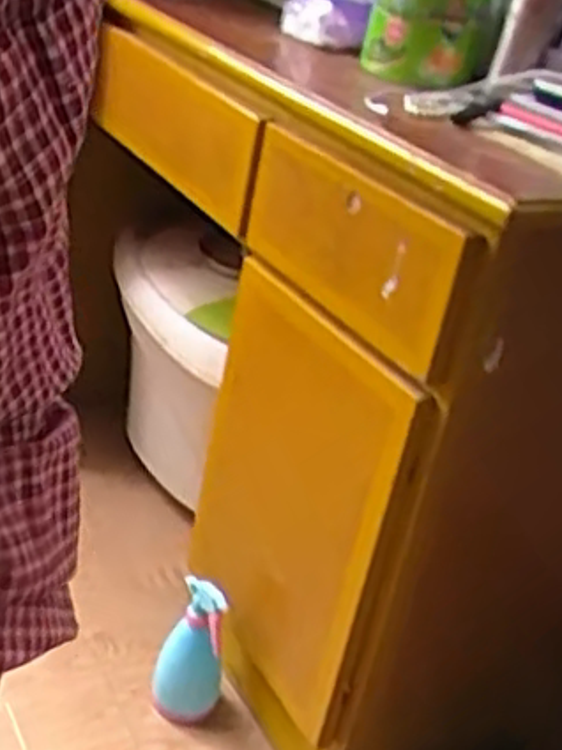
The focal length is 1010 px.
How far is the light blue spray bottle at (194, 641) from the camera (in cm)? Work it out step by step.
Endpoints: (194, 575), (181, 725)
Real size ≈ 17.9 cm
Apparent size = √((194 − 181)² + (725 − 575)²) = 151 px
Depth = focal length × real size / apparent size = 1010 × 17.9 / 151 = 119.7 cm
